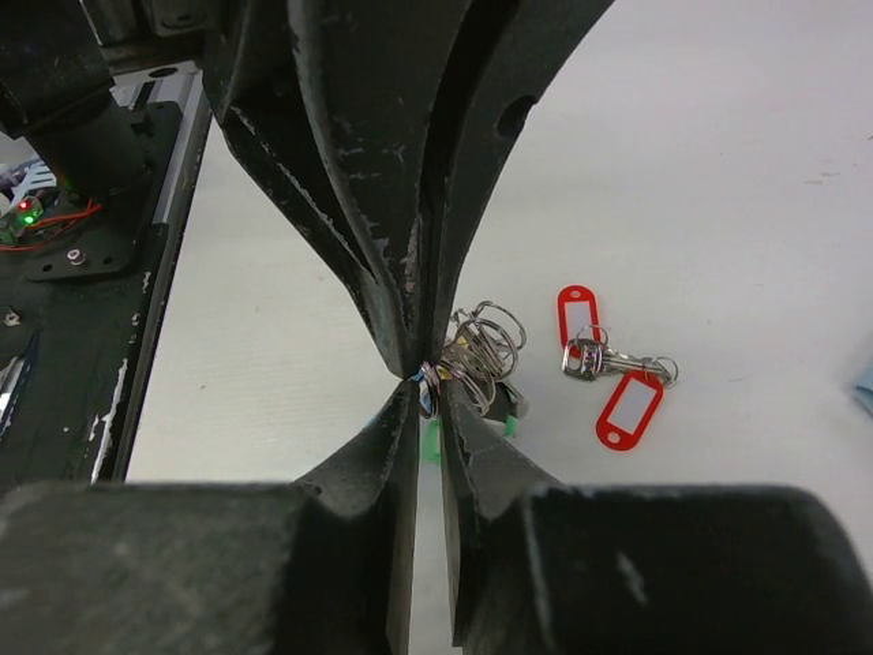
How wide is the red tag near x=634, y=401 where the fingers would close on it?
2.1 cm
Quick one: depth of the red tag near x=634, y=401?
27.5 cm
